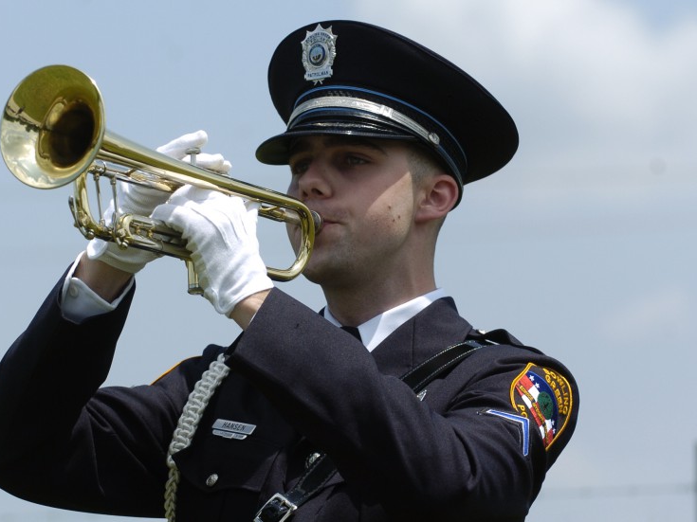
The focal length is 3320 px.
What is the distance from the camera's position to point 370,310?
11.4 m

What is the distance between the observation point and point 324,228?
11055 millimetres

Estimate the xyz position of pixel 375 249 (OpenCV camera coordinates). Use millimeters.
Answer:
(90, -39, 11252)

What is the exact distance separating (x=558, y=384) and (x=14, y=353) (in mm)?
1765

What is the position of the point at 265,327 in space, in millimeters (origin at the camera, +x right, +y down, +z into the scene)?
(-231, 186, 9295)

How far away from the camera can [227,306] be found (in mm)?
9488

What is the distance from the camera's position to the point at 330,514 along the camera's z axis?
996 centimetres

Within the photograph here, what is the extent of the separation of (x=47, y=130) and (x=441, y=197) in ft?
7.31

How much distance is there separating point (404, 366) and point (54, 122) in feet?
4.90

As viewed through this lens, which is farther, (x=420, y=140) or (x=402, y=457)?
(x=420, y=140)

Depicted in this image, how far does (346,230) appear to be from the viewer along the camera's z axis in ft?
36.3

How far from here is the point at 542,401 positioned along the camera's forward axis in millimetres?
10454

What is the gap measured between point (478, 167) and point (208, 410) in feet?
6.43

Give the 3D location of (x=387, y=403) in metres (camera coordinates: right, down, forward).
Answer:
(0.11, 0.39, 9.17)

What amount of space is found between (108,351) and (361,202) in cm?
108

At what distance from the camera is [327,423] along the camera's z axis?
9.14m

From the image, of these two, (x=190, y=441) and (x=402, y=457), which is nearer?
(x=402, y=457)

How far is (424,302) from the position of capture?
11.4 meters

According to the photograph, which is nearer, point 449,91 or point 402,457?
point 402,457

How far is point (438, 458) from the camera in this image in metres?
9.22

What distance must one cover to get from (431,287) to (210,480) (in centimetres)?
151
